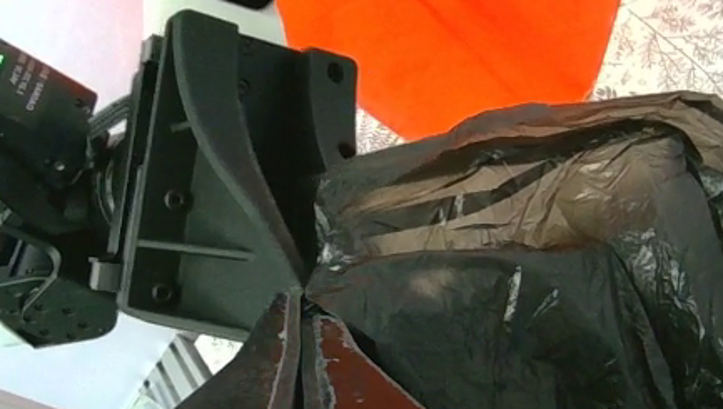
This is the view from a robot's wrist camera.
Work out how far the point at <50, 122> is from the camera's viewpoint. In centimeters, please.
About 28.3 centimeters.
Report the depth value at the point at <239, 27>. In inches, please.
About 10.5 inches.
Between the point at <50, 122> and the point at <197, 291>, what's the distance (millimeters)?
About 117 millimeters.
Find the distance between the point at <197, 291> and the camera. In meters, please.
About 0.217 meters.
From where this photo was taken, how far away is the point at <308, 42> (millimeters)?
About 647 millimeters.
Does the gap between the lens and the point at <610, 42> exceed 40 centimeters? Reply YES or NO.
YES.
